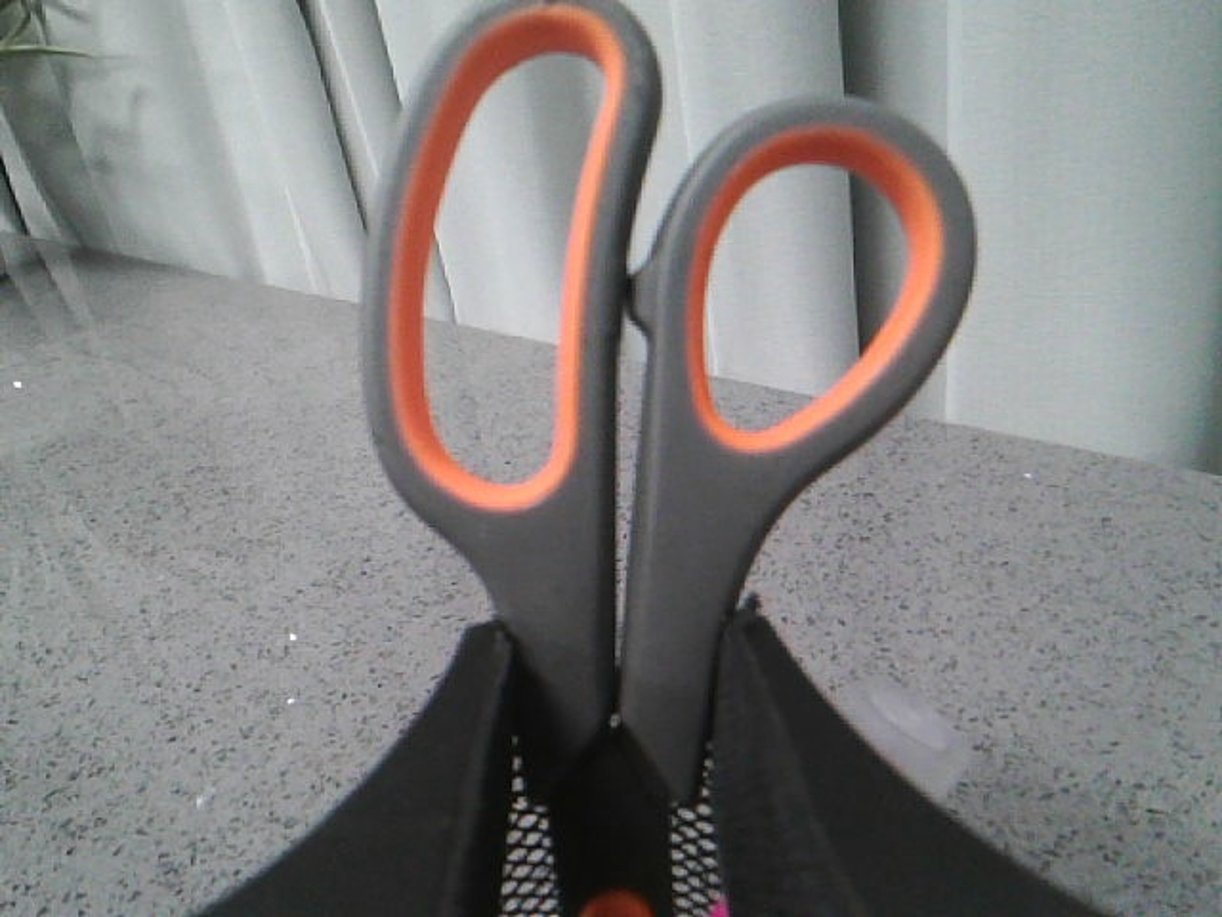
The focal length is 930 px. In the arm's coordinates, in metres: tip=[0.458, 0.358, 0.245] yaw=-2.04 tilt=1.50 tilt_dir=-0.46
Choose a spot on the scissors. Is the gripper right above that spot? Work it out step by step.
Scissors: at (608, 734)
Where the gripper would land: (623, 692)
Offset right in the image ≈ 0.000 m
Offset up in the image ≈ -0.013 m
Image right, in the arm's axes = (cos(yaw), sin(yaw)) = (cos(-2.04), sin(-2.04)) = (-0.452, -0.892)
Image up, in the arm's axes = (-sin(yaw), cos(yaw)) = (0.892, -0.452)
Move = offset right × image right + offset up × image up = 0.000 × (-0.452, -0.892) + (-0.013) × (0.892, -0.452) = (-0.012, 0.006) m
Goal = tip + move = (0.458, 0.358) + (-0.012, 0.006) = (0.446, 0.364) m
Distance to move = √((-0.012)² + 0.006²) = 0.013 m
Lined up (within 0.02 m)? 0.013 < 0.02, so yes
